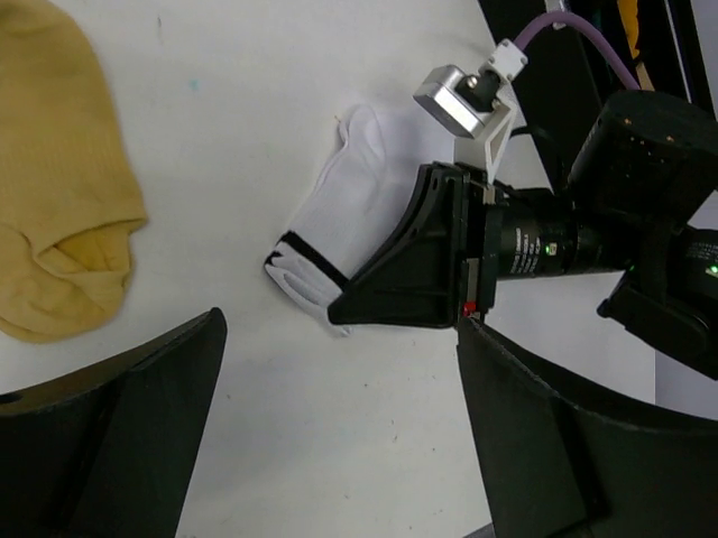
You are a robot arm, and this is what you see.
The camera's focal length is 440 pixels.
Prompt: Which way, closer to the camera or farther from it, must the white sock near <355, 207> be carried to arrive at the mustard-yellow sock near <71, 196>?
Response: Closer

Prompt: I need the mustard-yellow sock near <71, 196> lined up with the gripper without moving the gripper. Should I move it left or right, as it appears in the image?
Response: Right

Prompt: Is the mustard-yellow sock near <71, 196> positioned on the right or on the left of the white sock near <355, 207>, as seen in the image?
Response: Left

